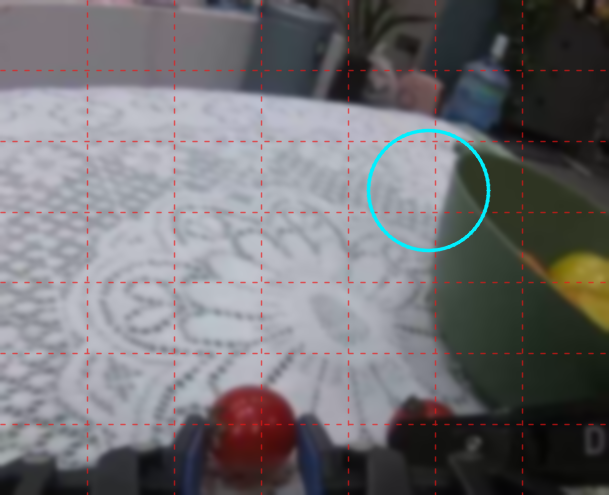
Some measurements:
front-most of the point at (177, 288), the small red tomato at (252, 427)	small red tomato at (252, 427)
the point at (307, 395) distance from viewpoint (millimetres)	200
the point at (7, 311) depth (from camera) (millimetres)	182
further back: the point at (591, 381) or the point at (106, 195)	point at (106, 195)
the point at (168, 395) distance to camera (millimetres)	177
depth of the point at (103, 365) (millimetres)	177
